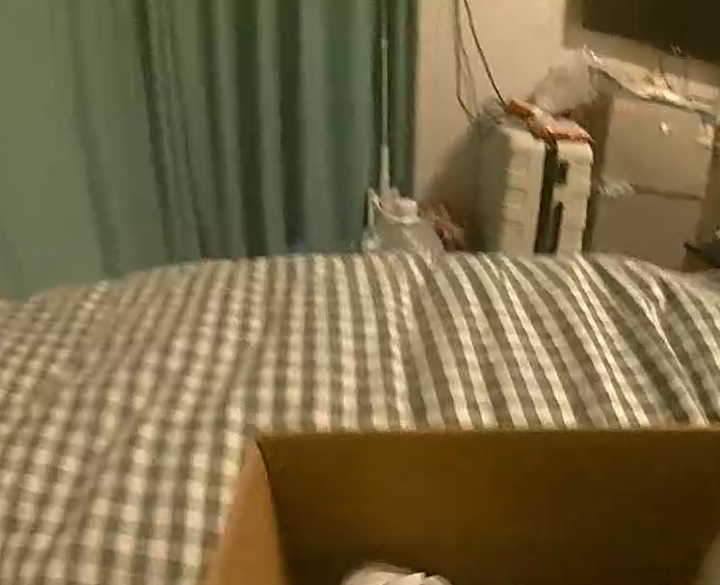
[INFO] the checked bedspread seen at (69, 451) depth estimate: 0.33 meters
[INFO] measured distance the open cardboard box seen at (512, 469) to the checked bedspread seen at (69, 451): 0.27 meters
[INFO] 3D dist point (493, 39) to point (511, 163): 0.59 meters
[INFO] camera-to-point (511, 163) distance: 1.68 meters
[INFO] line length point (716, 265) to point (173, 177): 1.78 meters
